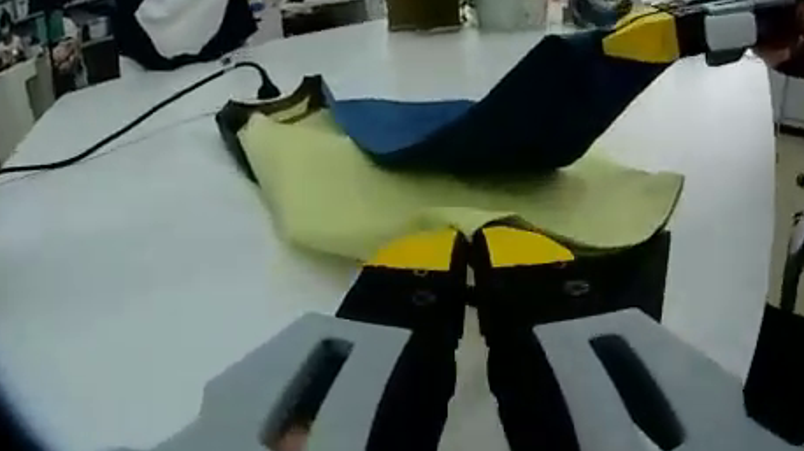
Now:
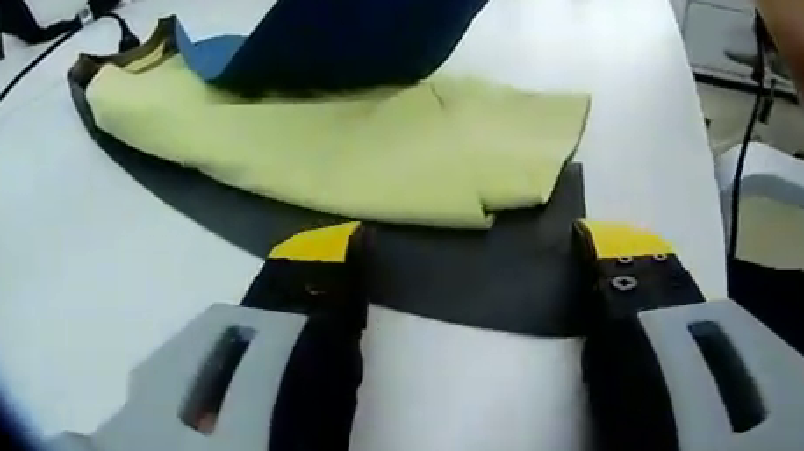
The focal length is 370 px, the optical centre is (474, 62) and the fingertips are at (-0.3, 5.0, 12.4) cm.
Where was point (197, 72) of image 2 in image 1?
[349, 134]
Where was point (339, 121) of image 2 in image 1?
[487, 195]
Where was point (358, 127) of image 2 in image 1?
[501, 199]
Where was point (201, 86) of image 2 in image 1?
[355, 147]
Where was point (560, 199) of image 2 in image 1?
[650, 260]
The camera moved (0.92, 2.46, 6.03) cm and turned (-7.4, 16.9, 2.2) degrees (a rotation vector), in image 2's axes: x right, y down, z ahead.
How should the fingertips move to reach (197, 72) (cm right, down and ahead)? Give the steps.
In image 1: (349, 134)
Lens distortion: too large to triangulate
Depth by eye ≈ 23.4 cm
Right of the camera ≈ -22.1 cm
Down from the camera ≈ 0.8 cm
From the fingertips = (right, down, depth) - fingertips = (-22.1, 0.8, 23.4) - (-0.3, 5.0, 12.4) = (-21.8, -4.2, 11.0) cm
Between the fingers? no
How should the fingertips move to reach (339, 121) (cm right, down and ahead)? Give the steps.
In image 1: (487, 195)
Lens distortion: too large to triangulate
Depth by eye ≈ 19.5 cm
Right of the camera ≈ -7.5 cm
Down from the camera ≈ 3.3 cm
From the fingertips = (right, down, depth) - fingertips = (-7.5, 3.3, 19.5) - (-0.3, 5.0, 12.4) = (-7.2, -1.7, 7.1) cm
Between the fingers? no
